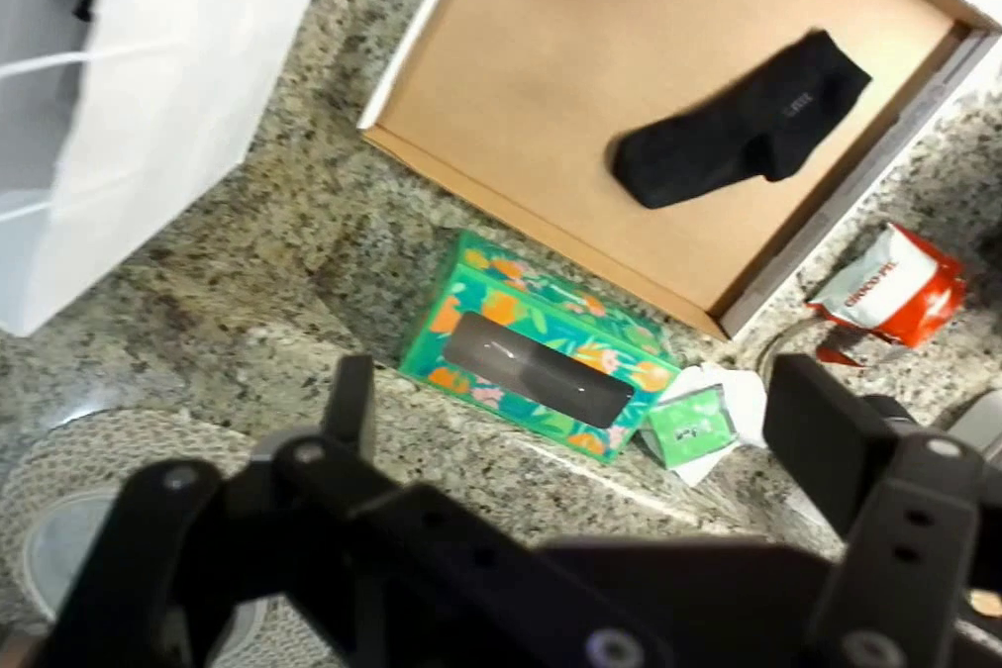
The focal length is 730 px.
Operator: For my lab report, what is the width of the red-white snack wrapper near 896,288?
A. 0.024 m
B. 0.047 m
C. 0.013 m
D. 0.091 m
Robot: D.
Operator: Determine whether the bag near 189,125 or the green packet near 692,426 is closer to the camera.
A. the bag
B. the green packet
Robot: A.
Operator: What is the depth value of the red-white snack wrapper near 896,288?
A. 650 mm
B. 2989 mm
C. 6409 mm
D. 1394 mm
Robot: A.
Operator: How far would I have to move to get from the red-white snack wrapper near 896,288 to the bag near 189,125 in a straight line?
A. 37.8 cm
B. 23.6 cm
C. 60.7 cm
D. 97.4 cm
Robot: C.
